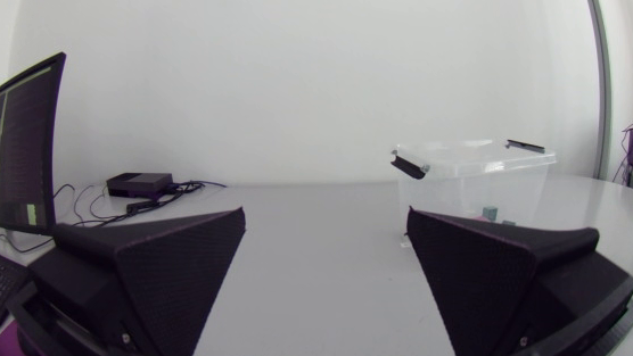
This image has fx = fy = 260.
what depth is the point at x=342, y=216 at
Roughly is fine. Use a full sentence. The point at x=342, y=216 has a depth from the camera of 58 centimetres.
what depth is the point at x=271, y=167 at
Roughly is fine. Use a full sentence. The point at x=271, y=167 has a depth from the camera of 81 centimetres.
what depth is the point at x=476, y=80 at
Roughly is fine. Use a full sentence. The point at x=476, y=80 has a depth from the camera of 71 centimetres.
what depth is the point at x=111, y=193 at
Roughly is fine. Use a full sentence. The point at x=111, y=193 has a depth from the camera of 69 centimetres.
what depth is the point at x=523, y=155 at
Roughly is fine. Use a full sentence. The point at x=523, y=155 has a depth from the camera of 39 centimetres.
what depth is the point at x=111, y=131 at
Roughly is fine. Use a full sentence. The point at x=111, y=131 has a depth from the camera of 78 centimetres.
